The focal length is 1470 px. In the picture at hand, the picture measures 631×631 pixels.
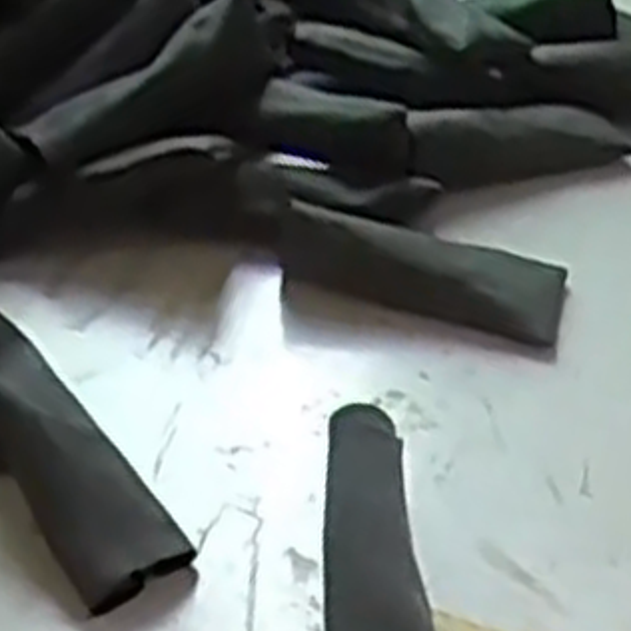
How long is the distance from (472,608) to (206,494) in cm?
9.7

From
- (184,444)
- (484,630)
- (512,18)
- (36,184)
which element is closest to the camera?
(484,630)

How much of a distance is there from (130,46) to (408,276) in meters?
0.161

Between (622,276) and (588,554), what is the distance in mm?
135

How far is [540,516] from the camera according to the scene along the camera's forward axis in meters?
0.473

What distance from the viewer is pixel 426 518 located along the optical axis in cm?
47.6

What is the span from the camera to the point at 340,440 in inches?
18.01

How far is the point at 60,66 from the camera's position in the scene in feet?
2.004

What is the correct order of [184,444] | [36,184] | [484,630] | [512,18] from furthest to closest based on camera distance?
[512,18] > [36,184] > [184,444] > [484,630]

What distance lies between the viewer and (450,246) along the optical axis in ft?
1.808

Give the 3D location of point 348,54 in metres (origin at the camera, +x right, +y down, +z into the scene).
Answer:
(0.015, -0.112, 0.644)

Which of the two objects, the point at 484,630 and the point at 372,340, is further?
the point at 372,340

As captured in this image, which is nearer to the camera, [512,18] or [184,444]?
[184,444]

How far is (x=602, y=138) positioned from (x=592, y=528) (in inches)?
8.02

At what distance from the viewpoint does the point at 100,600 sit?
0.441m

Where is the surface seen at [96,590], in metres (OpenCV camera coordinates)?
(-0.065, 0.082, 0.442)

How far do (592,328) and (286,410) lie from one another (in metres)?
0.118

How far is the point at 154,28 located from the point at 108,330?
0.141 metres

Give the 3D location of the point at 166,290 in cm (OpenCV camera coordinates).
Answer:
(-5.5, -0.9, 55.4)

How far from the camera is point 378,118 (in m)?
0.571

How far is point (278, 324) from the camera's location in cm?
55.3

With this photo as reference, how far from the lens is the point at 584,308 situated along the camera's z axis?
54.5 centimetres

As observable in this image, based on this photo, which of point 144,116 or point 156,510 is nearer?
point 156,510
